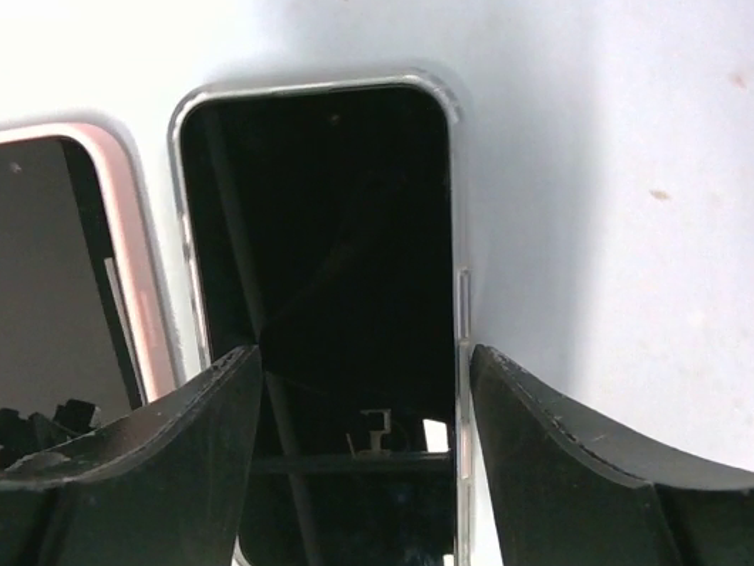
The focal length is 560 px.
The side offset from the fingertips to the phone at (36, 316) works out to 10 cm to the left.
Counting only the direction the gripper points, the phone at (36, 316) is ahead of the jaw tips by 2 cm.
